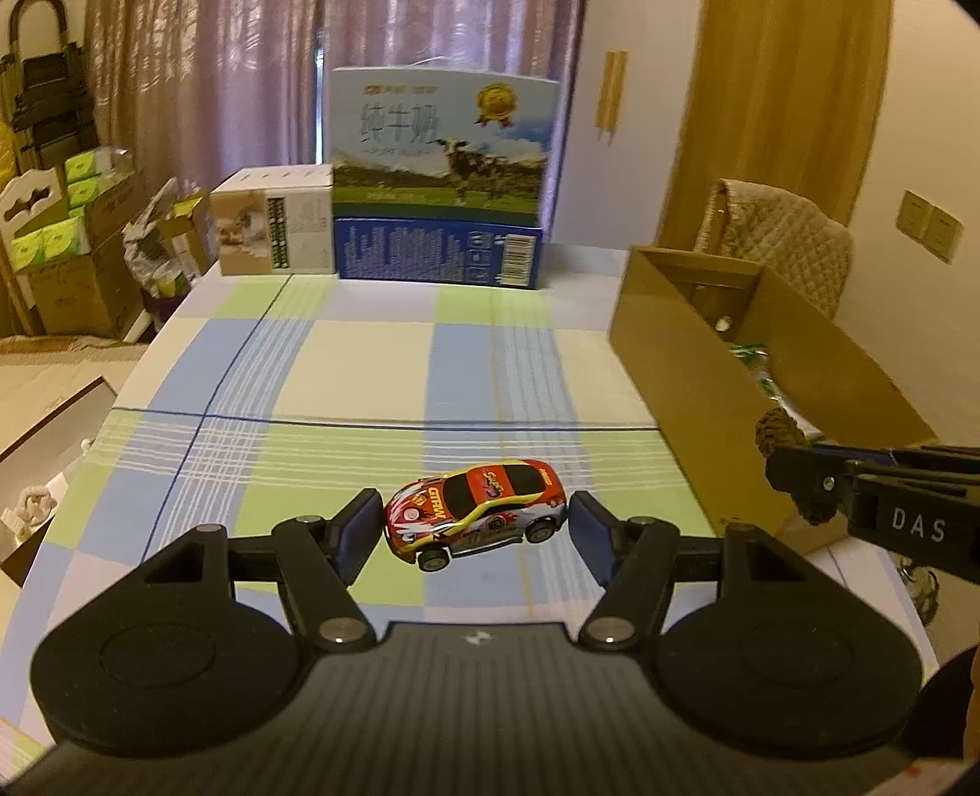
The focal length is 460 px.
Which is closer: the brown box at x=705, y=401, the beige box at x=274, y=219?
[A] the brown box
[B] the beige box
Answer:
A
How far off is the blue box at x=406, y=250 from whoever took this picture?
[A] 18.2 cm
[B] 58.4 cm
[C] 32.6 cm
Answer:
B
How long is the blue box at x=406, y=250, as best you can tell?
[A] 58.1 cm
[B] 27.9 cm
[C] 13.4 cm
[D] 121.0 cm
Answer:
B
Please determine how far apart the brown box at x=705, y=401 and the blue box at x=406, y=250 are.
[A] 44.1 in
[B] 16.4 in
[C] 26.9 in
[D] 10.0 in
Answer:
B
